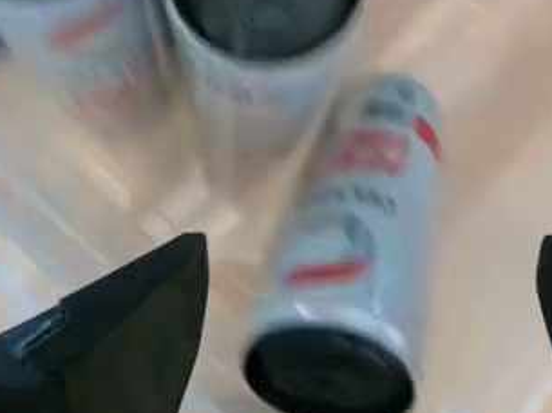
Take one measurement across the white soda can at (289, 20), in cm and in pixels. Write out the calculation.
Physical span ≈ 5.6 cm
Opposite edges: (180, 50), (360, 1)
Span in pixels = √((360 - 180)² + (50 - 1)²) = 187 px
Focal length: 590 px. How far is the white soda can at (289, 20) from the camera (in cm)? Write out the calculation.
Depth = focal length · physical span / span in pixels = 590 · 5.6 / 187 = 17.7 cm
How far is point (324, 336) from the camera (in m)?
0.176
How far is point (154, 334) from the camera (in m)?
0.081
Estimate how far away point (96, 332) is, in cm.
6.8
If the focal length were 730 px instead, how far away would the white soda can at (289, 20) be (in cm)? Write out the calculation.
Depth = focal length · physical span / span in pixels = 730 · 5.6 / 187 = 21.9 cm
